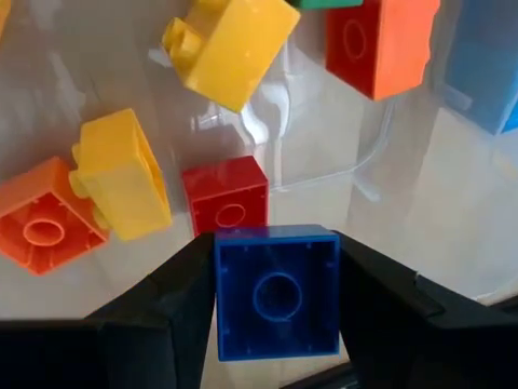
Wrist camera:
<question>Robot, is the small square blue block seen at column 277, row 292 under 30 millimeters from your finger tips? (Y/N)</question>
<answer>Y</answer>
